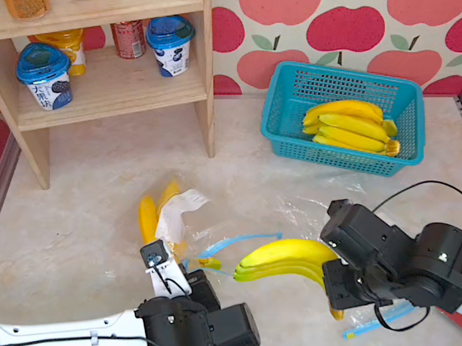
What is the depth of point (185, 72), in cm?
98.1
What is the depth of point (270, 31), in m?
1.13
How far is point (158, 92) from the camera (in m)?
0.96
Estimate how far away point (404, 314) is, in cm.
84.6
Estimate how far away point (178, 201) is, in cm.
85.9
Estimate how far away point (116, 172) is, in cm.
108.6
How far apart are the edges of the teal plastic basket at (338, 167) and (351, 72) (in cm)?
26.0
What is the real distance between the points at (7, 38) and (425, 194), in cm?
90.2
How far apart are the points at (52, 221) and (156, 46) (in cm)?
44.2
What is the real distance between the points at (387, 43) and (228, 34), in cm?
39.3
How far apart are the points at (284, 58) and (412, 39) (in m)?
0.31
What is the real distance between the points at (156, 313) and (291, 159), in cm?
61.1
